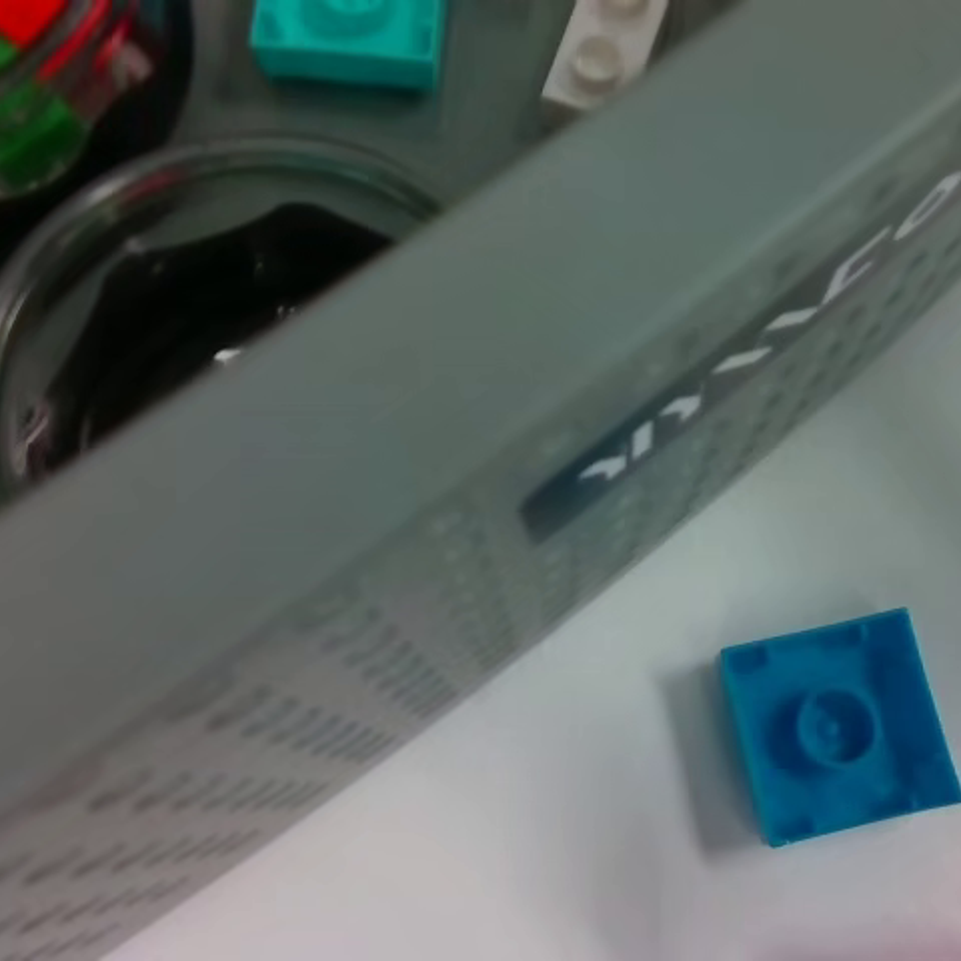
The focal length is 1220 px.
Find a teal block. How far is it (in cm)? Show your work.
Location: (345, 35)
Edge pixels: (251, 47), (441, 47)
Apparent size = 441 − 251 = 190 px
Physical size ≈ 3.2 cm
Depth = focal length × physical size / apparent size = 1220 × 3.2 / 190 = 20.5 cm
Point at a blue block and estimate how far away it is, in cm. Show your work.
Location: (843, 723)
Edge pixels: (814, 628), (861, 823)
Apparent size = √((861 − 814)² + (823 − 628)²) = 201 px
Physical size ≈ 3.1 cm
Depth = focal length × physical size / apparent size = 1220 × 3.1 / 201 = 18.8 cm
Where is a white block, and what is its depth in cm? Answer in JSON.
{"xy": [615, 43], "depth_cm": 21.5}
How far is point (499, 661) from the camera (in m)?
0.178
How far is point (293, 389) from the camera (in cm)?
5.2
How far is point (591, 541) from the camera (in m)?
0.142
